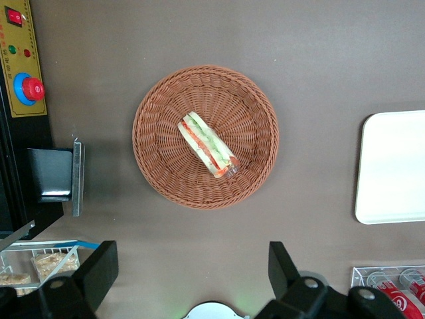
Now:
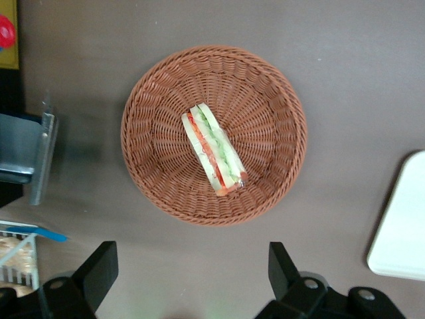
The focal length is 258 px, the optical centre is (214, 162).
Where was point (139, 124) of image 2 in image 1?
[146, 138]
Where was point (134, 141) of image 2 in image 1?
[144, 152]
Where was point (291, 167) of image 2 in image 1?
[270, 147]
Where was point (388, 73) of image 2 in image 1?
[331, 59]
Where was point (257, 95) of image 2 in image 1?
[233, 97]
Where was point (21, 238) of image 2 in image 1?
[66, 251]
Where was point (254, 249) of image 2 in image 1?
[259, 224]
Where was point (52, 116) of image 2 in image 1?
[80, 143]
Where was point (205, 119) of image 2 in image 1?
[196, 123]
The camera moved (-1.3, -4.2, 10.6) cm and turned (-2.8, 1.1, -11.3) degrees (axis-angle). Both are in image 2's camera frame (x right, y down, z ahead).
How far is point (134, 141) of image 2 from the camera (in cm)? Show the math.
In image 1: (144, 152)
Lens distortion: small
Without the rotation = (144, 152) rotated by (2.8, -1.1, 11.3) degrees = (143, 125)
Parallax in y = 125 - 141 = -16 px
Pixels from centre = 125 - 162 = -37 px
Depth = (focal length * move down - pixels from centre * move ahead) / parallax = (258 * (-4.2) - (-37) * 10.6) / (-16) = (-1083.6 - (-392.2)) / (-16) = -691.4 / (-16) = 43.2 cm
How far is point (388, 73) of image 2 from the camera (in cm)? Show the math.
In image 1: (331, 59)
Lens distortion: small
Without the rotation = (331, 59) rotated by (2.8, -1.1, 11.3) degrees = (346, 70)
Parallax in x = 346 - 388 = -42 px
Pixels from centre = 346 - 214 = 132 px
Depth = (focal length * move right - pixels from centre * move ahead) / parallax = (258 * (-1.3) - 132 * 10.6) / (-42) = (-335.4 - 1399.2) / (-42) = -1734.6 / (-42) = 41.3 cm
